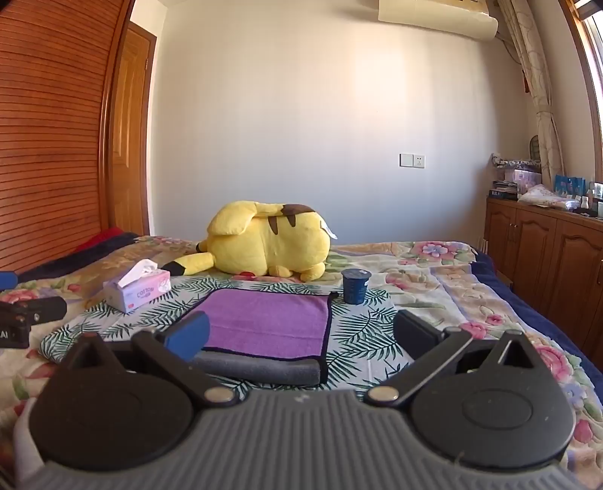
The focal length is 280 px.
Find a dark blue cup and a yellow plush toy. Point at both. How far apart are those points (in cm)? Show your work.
Dark blue cup: at (354, 278), depth ≈ 59.0 cm
Yellow plush toy: at (279, 240), depth ≈ 81.4 cm
Offset across the image ≈ 20.0 cm
Depth offset = 81.4 - 59.0 = 22.4 cm
Total distance = √(offset across the image² + depth offset²) = √(20.0² + 22.4²) = 30.0 cm
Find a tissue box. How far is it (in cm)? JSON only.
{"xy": [126, 298], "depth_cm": 49.5}
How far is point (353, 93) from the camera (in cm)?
159.4
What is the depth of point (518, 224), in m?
1.237
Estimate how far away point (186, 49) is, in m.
1.618
